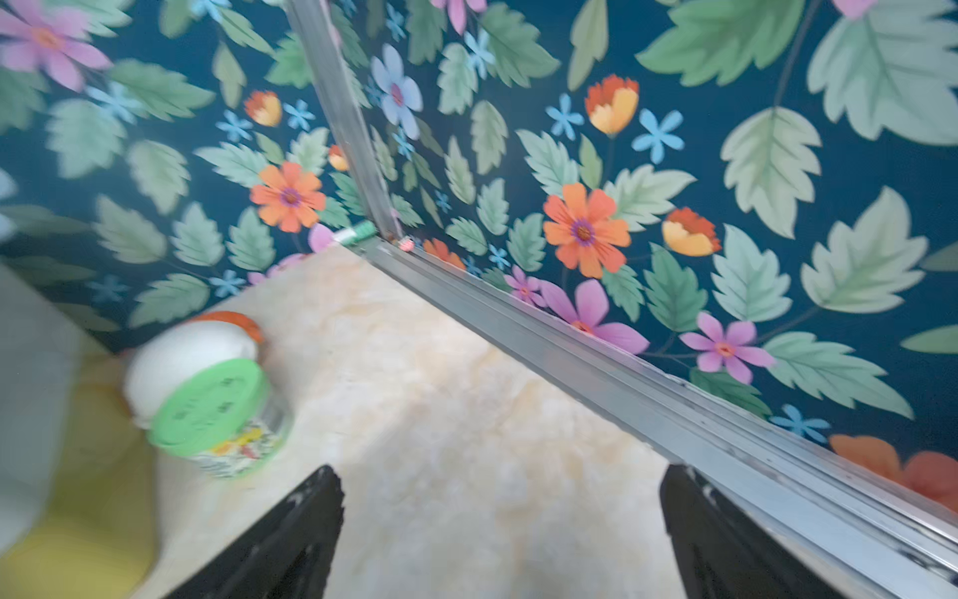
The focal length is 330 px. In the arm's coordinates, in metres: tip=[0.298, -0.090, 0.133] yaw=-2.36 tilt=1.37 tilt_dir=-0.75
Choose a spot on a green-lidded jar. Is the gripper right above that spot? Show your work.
Green-lidded jar: at (207, 409)
Spot straight below the gripper: below the picture
Gap right in the picture ≈ -0.215 m
Gap up in the picture ≈ 0.090 m
Picture right, in the arm's axes = (cos(yaw), sin(yaw)) = (cos(-2.36), sin(-2.36)) = (-0.710, -0.704)
Picture up, in the arm's axes = (-sin(yaw), cos(yaw)) = (0.704, -0.710)
Move = gap right × picture right + gap up × picture up = -0.215 × (-0.710, -0.704) + 0.090 × (0.704, -0.710) = (0.216, 0.087) m
Target = tip + move = (0.298, -0.090) + (0.216, 0.087) = (0.514, -0.003) m
Length of the move = √(0.216² + 0.087²) = 0.233 m
Lined up (within 0.02 m)? 0.233 ≥ 0.02, so no
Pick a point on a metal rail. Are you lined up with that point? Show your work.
Metal rail: at (622, 383)
Spot straight below the gripper: below the picture
Gap right in the picture ≈ 0.083 m
Gap up in the picture ≈ 0.137 m
Picture right, in the arm's axes = (cos(yaw), sin(yaw)) = (cos(-2.36), sin(-2.36)) = (-0.710, -0.704)
Picture up, in the arm's axes = (-sin(yaw), cos(yaw)) = (0.704, -0.710)
Move = gap right × picture right + gap up × picture up = 0.083 × (-0.710, -0.704) + 0.137 × (0.704, -0.710) = (0.038, -0.156) m
Target = tip + move = (0.298, -0.090) + (0.038, -0.156) = (0.336, -0.246) m
Length of the move = √(0.038² + (-0.156)²) = 0.161 m
Lined up (within 0.02 m)? 0.161 ≥ 0.02, so no
